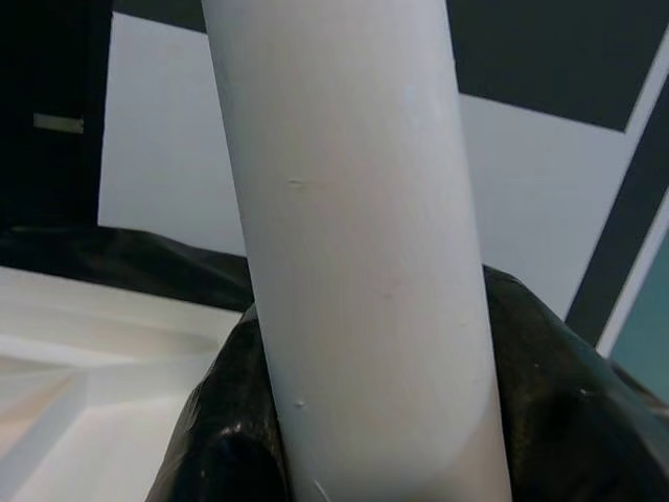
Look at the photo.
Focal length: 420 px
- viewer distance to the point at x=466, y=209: 62 millimetres
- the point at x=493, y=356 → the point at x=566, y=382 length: 12 millimetres
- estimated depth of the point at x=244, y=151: 60 millimetres
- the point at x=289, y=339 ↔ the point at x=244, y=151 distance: 27 millimetres
